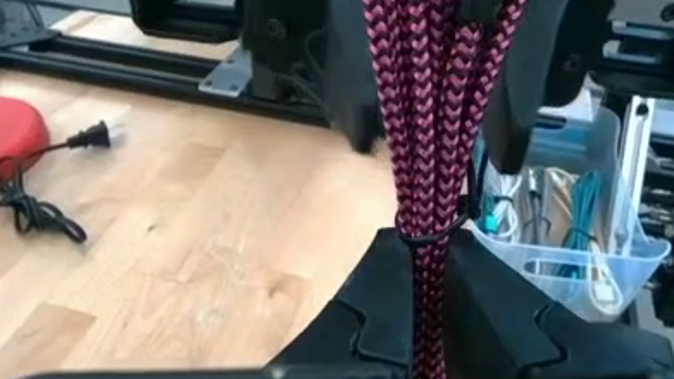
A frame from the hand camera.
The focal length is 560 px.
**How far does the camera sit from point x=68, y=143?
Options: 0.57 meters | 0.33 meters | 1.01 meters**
0.57 meters

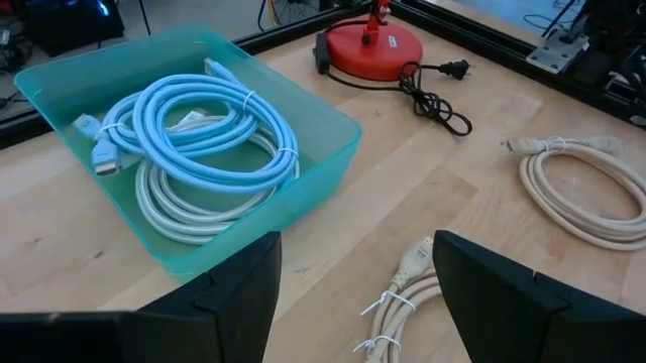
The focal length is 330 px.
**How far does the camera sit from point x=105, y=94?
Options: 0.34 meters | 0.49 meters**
0.34 meters

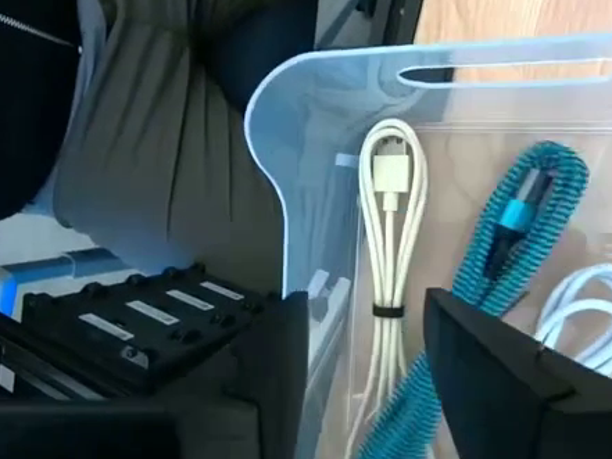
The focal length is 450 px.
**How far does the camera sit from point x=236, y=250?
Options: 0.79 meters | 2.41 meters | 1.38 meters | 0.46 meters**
0.46 meters

